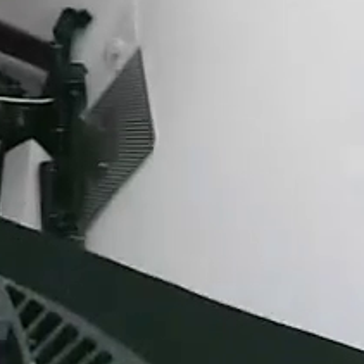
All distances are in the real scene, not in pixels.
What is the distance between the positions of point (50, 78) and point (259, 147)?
746 millimetres

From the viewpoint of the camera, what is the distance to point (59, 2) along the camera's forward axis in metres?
1.64

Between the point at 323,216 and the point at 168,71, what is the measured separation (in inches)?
19.02

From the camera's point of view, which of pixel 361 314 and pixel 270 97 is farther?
pixel 270 97

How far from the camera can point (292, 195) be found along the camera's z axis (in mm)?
870

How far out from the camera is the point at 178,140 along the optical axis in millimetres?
1121

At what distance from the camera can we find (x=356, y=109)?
0.83 metres

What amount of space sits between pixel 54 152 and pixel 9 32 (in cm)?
40.5

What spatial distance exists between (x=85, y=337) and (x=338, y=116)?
2.484ft

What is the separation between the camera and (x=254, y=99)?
3.250ft

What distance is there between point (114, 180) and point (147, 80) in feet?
0.56

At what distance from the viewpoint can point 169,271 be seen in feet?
3.38

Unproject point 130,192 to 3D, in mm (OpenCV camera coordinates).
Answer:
(-79, 16, 1207)

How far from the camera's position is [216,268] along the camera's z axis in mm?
946

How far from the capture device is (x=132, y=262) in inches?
44.44

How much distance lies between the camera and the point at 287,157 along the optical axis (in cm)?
89.8

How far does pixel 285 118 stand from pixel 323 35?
3.94 inches

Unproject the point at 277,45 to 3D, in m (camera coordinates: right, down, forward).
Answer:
(0.113, -0.167, 0.988)

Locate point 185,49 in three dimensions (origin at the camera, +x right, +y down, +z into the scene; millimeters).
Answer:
(5, -201, 1195)
